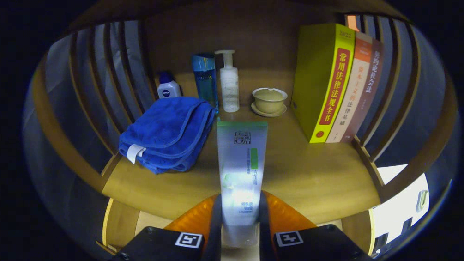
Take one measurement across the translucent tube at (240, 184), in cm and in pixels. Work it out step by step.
Real span ≈ 3.3 cm
Edges: (220, 184), (261, 185)
Apparent span = √((261 - 220)² + (185 - 184)²) = 41 px
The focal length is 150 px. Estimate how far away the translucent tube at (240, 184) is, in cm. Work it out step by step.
Depth = focal length · real span / apparent span = 150 · 3.3 / 41 = 12.1 cm
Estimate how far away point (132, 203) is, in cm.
18.3
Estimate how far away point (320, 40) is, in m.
0.188
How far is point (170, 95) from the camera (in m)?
0.378
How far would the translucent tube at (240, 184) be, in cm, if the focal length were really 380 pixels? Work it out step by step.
Depth = focal length · real span / apparent span = 380 · 3.3 / 41 = 30.6 cm
